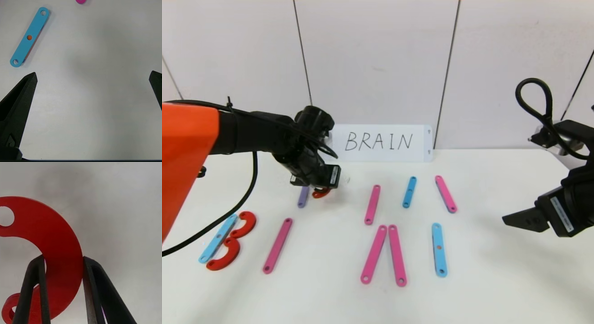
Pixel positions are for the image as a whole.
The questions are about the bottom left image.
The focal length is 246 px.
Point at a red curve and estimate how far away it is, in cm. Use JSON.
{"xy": [41, 232], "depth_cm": 11.6}
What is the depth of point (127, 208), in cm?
15.9
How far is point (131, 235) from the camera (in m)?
0.163
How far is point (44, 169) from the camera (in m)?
0.151
